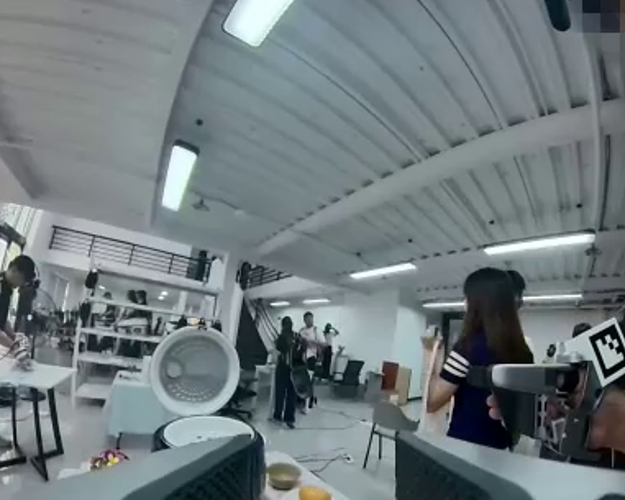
What distance is the surface at (363, 210) from the camera at? Roughly is fine. Answer: 278cm.
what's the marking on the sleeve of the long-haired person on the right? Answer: The dark sleeve has white stripes around it.
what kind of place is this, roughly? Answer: Large indoor workshop or lab
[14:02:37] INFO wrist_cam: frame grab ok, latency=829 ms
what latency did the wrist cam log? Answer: 829 ms
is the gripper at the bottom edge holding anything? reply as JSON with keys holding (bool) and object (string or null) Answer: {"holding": false, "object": null}
Find the distance between the lid at (197, 371) and the camera. Roughly is fine. Answer: 63cm.
